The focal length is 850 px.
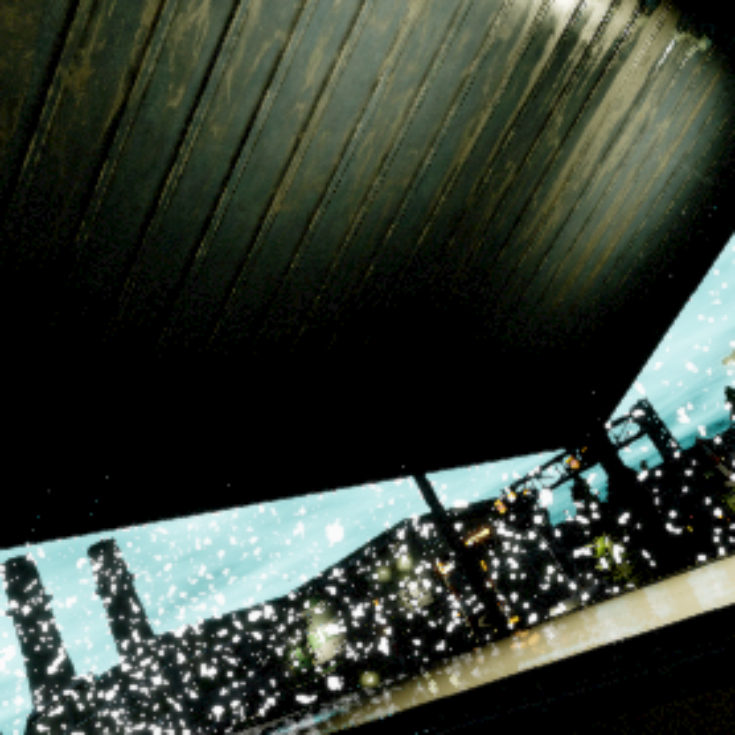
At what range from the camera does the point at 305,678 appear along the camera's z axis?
7949 centimetres

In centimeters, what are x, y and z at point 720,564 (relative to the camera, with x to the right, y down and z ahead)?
(196, 110, 526)

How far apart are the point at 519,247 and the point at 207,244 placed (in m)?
4.11

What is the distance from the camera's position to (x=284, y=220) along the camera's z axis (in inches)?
232

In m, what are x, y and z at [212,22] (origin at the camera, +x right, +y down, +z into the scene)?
(-0.88, -1.93, 4.51)

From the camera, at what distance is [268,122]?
207 inches

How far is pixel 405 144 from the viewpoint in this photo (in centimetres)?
640

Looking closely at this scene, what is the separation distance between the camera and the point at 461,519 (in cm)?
8003

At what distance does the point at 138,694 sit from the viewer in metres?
72.4

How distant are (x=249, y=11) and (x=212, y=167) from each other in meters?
0.96

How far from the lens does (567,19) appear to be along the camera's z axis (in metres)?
6.98

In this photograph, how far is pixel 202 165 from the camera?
199 inches

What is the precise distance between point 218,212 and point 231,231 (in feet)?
0.72

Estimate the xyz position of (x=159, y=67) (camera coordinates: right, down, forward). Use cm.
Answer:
(-116, -166, 443)

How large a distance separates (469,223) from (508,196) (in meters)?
0.53

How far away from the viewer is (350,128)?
5842 millimetres
